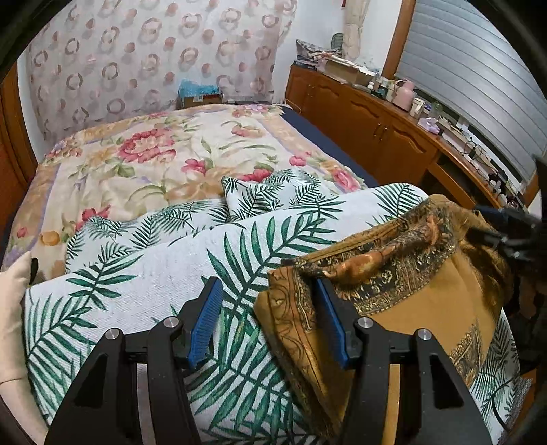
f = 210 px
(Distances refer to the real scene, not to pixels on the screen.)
Query: What's the as-the-crow-flies distance from the spot at 263,112 to the spot at 194,124?
Result: about 16 inches
Query: How far off is the spot at 432,299 from the spot at 393,334?
Result: about 4 inches
Query: If I'm looking through this camera, how far away is the spot at 179,121?
Result: about 33 inches
Query: Can you see whether the spot at 194,124 or the spot at 360,99 is farther from the camera?
Result: the spot at 360,99
Query: Give the depth of the spot at 432,299 relative to the camera.
Result: about 5 inches
